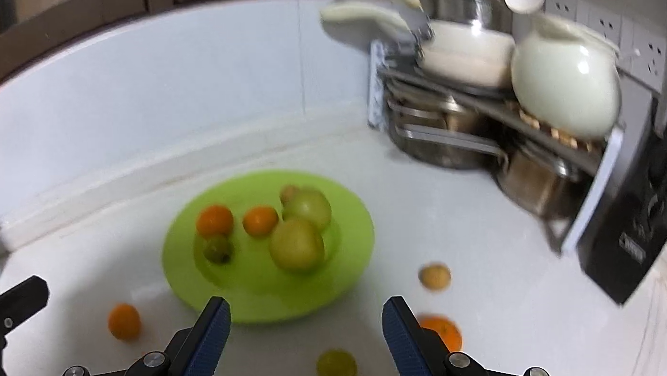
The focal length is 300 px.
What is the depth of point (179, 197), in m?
0.396
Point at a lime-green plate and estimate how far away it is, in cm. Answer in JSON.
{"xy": [260, 292], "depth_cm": 25.6}
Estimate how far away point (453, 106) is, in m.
0.344
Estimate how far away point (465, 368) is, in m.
0.067
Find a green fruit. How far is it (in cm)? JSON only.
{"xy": [295, 247], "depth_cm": 25.0}
